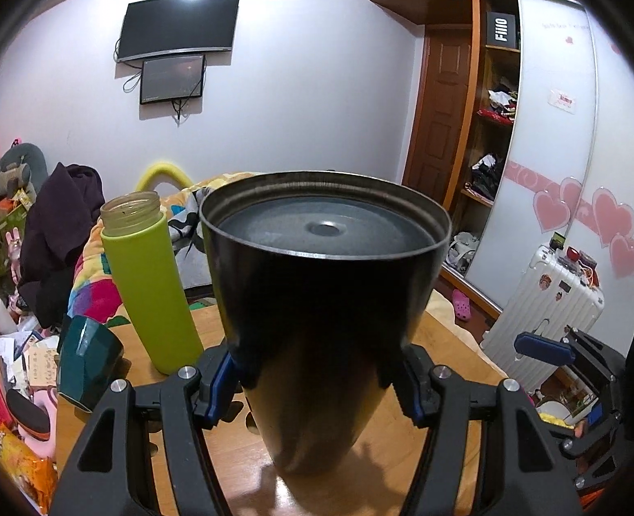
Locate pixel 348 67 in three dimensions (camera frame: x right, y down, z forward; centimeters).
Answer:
(25.4, -150.4, 155.3)

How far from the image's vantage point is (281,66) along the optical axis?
1.341 m

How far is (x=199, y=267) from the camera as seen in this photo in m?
0.425

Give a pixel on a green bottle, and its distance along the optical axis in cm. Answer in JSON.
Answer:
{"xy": [147, 281], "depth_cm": 16.8}

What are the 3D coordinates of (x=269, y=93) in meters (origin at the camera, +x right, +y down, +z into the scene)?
(-0.320, -1.120, 1.420)

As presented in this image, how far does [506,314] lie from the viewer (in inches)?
30.28

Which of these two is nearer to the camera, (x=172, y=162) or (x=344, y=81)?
(x=172, y=162)

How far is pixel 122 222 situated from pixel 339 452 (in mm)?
206

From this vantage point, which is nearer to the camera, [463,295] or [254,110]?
[463,295]

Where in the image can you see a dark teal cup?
(87, 362)

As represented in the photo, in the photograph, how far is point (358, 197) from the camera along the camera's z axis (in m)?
0.109

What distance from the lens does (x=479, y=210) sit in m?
1.409

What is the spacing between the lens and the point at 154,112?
1108mm

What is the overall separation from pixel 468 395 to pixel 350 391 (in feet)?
0.125

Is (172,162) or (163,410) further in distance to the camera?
(172,162)

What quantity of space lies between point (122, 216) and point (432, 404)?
21.0 cm

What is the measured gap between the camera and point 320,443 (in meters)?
0.089

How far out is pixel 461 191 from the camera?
4.401ft

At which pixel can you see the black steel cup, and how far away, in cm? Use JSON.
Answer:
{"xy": [323, 305], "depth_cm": 4.9}

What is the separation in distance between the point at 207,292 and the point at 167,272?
0.239 m
